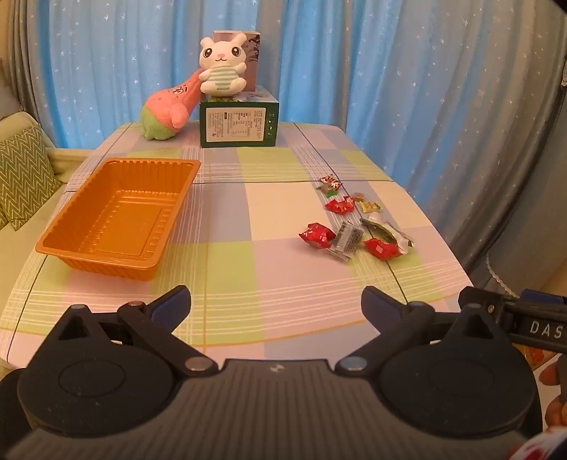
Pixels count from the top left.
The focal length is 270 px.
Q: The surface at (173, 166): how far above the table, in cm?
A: Its height is 5.3 centimeters.
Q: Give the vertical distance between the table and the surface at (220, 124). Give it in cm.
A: It's 6.4 centimeters up.
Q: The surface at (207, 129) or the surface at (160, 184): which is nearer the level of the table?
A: It's the surface at (160, 184).
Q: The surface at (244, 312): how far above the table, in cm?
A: Its height is 0.0 centimeters.
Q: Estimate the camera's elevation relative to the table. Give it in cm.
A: The camera is at 29.9 centimeters.
